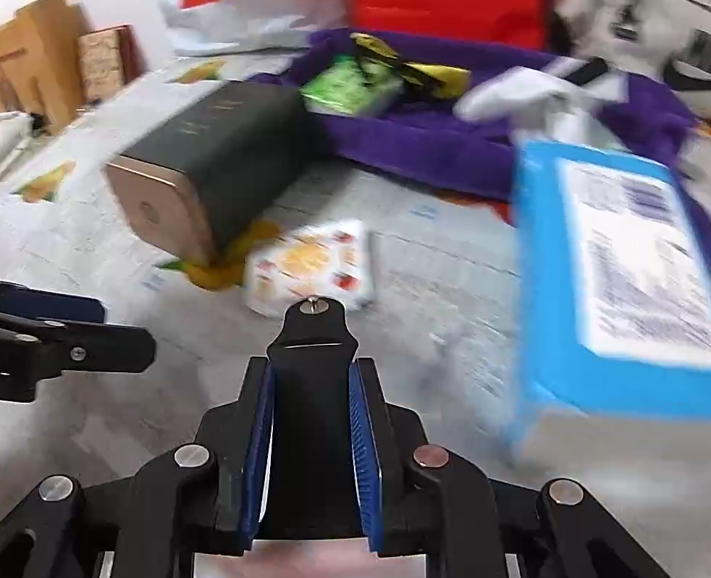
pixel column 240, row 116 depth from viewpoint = 9.9 in
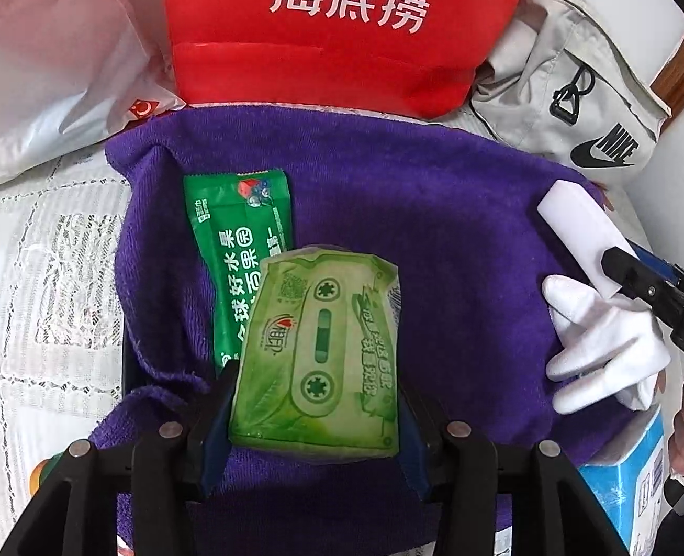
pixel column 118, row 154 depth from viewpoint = 4.8 in
